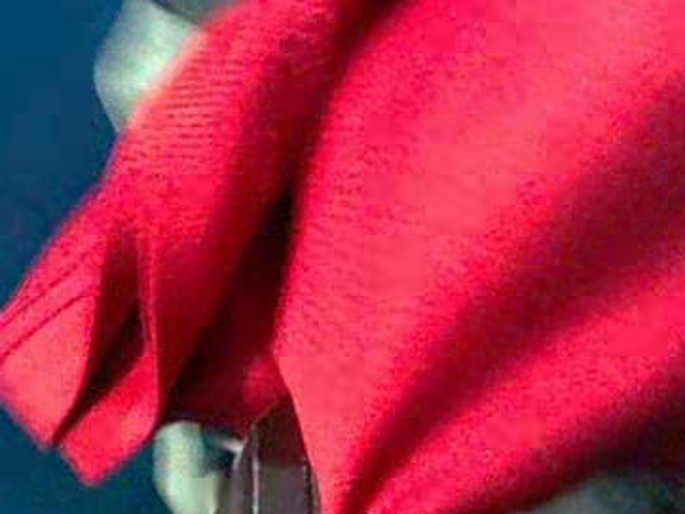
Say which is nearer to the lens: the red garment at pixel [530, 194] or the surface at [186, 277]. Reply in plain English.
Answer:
The red garment at pixel [530, 194], it seems.
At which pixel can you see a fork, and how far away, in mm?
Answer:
I can't see the fork here.
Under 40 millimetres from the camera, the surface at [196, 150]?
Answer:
no
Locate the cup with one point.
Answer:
I don't see the cup anywhere in the frame.
